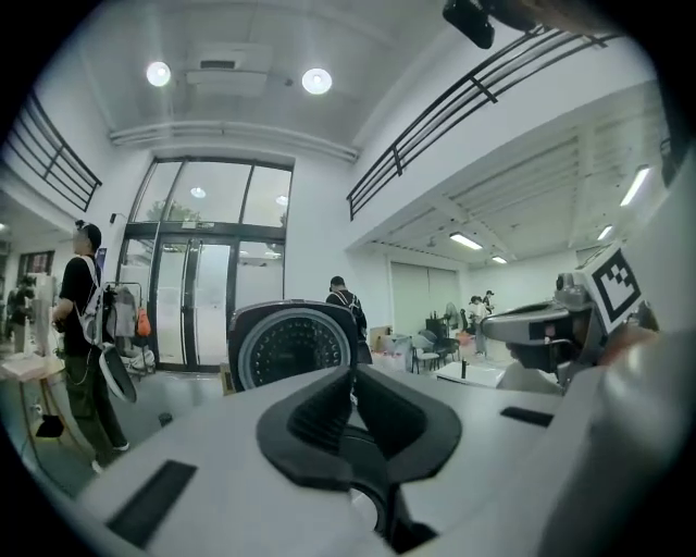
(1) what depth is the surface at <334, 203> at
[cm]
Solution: 342.9 cm
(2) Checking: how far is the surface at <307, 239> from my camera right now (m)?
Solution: 3.104 m
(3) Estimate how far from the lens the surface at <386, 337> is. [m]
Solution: 3.186 m
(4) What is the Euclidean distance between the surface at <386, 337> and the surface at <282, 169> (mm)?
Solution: 4427 mm
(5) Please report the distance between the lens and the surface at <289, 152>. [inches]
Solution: 118.7 in
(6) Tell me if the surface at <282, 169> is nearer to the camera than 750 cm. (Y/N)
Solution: Y
